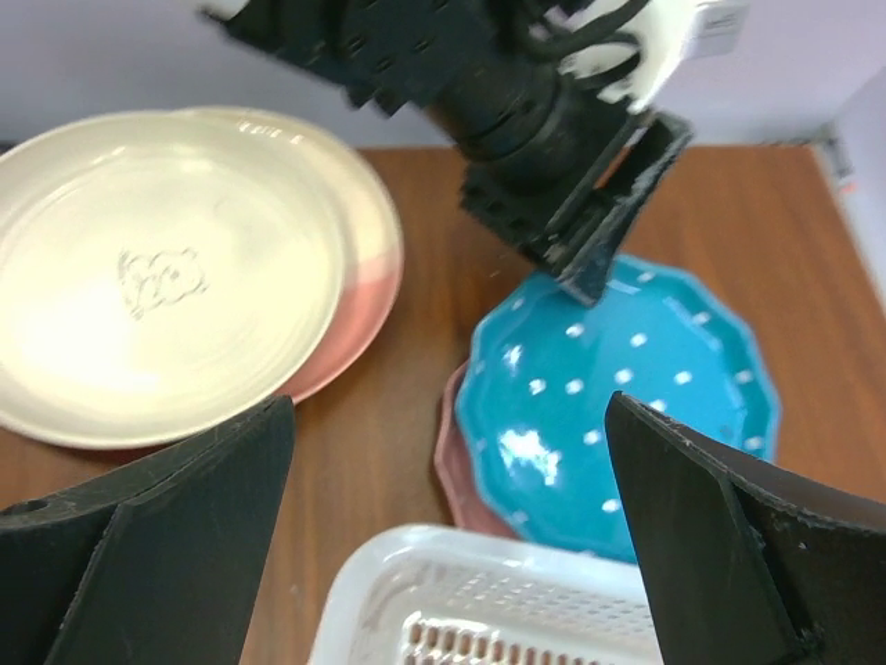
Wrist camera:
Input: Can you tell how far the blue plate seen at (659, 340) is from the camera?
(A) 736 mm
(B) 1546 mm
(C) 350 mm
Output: (C)
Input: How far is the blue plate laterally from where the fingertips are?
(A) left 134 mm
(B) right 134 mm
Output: (B)
